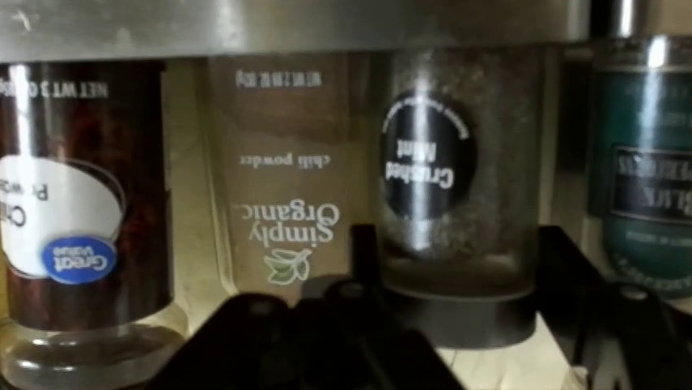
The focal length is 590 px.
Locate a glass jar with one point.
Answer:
[460, 169]

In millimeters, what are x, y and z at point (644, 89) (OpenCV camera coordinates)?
(72, -25, 144)

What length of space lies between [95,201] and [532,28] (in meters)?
0.107

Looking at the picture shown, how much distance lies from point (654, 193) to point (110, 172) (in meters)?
0.134

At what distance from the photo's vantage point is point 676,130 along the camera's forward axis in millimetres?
142

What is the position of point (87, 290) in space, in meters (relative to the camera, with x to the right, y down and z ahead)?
(-0.065, 0.024, 0.148)

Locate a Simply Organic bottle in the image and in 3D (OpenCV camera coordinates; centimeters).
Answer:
(286, 169), at (-1.5, -0.6, 15.3)

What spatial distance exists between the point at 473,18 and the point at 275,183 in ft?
0.216

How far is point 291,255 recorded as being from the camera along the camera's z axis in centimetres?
15.7

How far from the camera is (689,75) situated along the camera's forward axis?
5.45 inches

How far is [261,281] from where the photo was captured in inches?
6.36

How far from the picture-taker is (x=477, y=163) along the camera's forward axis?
0.453 ft

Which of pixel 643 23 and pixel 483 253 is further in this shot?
pixel 483 253

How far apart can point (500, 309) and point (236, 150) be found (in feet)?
0.254

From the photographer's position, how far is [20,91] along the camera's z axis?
0.138 m

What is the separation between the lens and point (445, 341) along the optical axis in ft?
0.478

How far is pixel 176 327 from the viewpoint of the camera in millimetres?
168

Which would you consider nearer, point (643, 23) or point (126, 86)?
point (643, 23)
